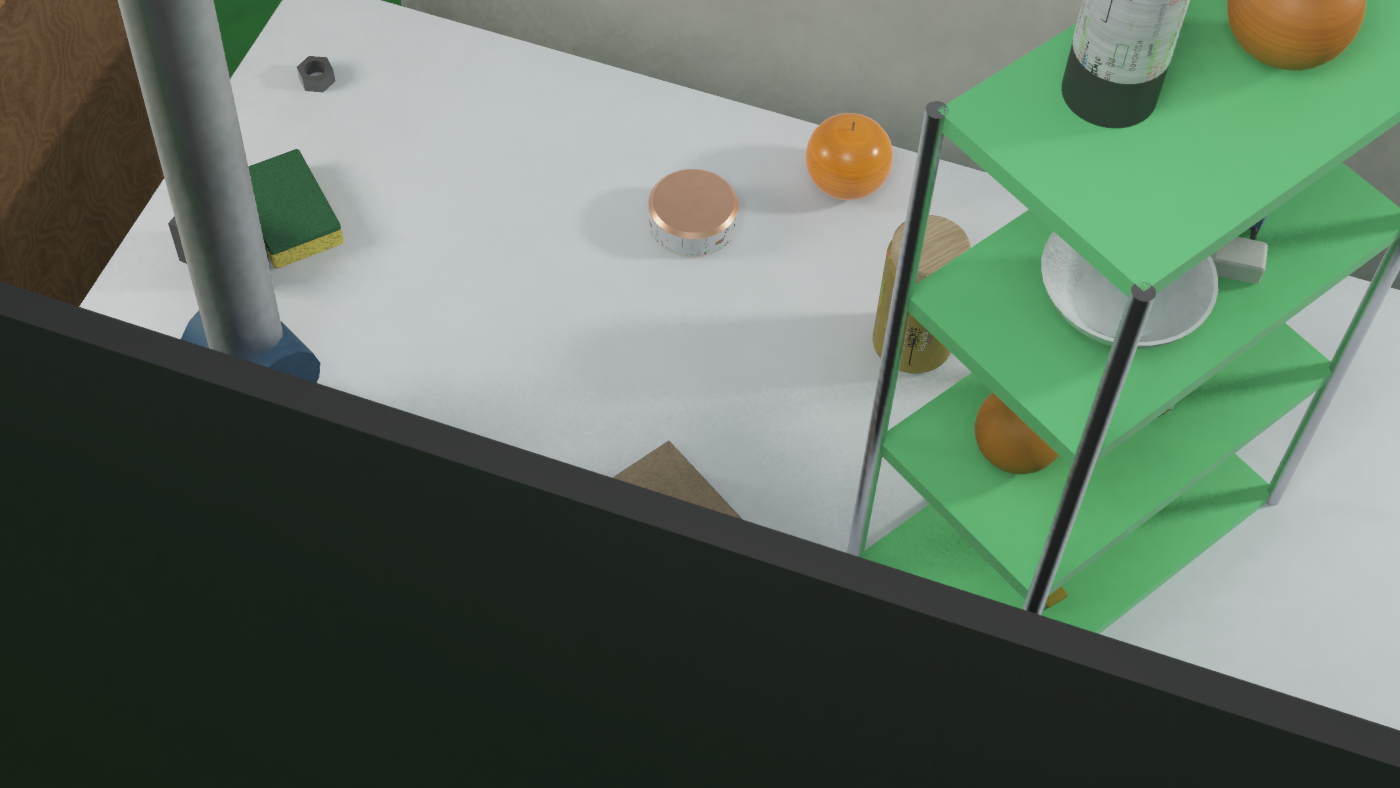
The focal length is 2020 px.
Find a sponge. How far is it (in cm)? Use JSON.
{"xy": [292, 210], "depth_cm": 188.9}
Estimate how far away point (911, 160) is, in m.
1.981
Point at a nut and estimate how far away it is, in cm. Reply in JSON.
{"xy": [315, 67], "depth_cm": 201.8}
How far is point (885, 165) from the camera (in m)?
1.907
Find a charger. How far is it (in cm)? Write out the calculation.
Position in the image: (1242, 259)
Endpoints: (1221, 276), (1267, 247)
Apparent size = √((1267 − 1221)² + (276 − 247)²) = 54 px
Actual size ≈ 3.7 cm
Distance = focal length × actual size ÷ apparent size = 2020 × 3.7 ÷ 54 = 138.4 cm
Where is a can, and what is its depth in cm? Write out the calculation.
Position in the image: (692, 212)
Endpoints: (648, 213), (737, 213)
Apparent size = 737 − 648 = 89 px
Actual size ≈ 8.4 cm
Distance = focal length × actual size ÷ apparent size = 2020 × 8.4 ÷ 89 = 190.7 cm
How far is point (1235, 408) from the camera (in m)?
1.582
